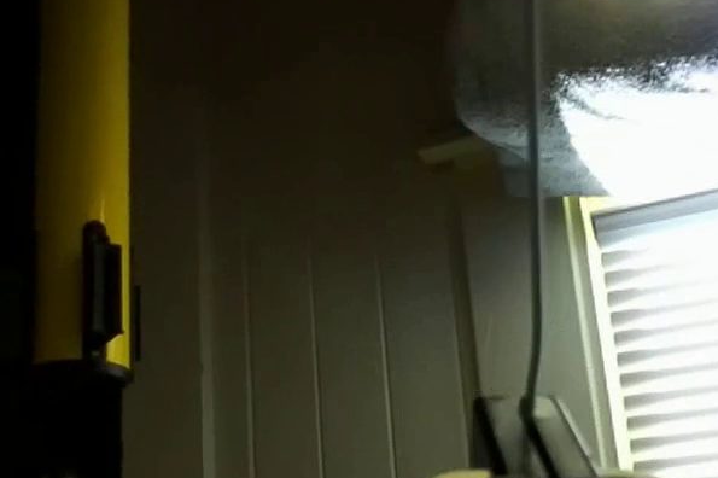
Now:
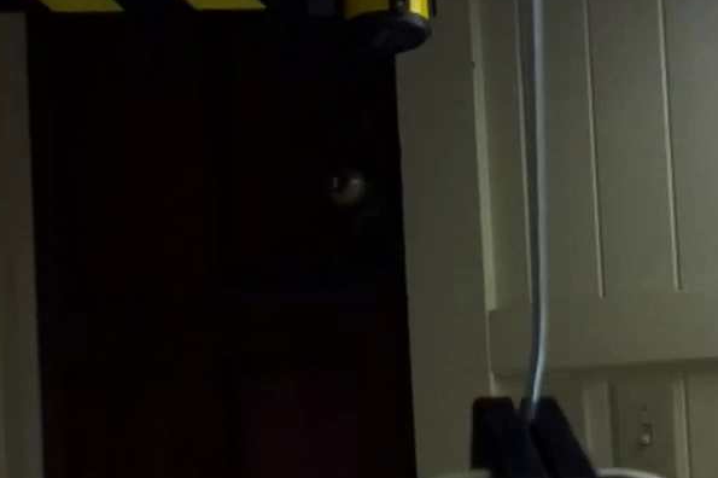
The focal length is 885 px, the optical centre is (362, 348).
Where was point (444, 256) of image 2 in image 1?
out of view
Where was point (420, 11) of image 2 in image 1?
[119, 360]
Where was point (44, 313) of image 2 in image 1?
out of view
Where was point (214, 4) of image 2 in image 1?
out of view
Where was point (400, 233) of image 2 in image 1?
out of view
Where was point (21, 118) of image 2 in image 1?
out of view
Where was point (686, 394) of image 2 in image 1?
out of view
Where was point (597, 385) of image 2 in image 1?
out of view
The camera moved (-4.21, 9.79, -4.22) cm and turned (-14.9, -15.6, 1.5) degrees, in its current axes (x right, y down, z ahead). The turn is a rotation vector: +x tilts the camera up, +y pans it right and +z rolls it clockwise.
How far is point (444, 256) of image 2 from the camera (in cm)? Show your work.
Match in image 1: out of view, so can't triangulate
Depth by eye ~ 115.3 cm
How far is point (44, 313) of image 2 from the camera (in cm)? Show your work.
Match in image 1: out of view, so can't triangulate
Depth by eye ~ 174.4 cm
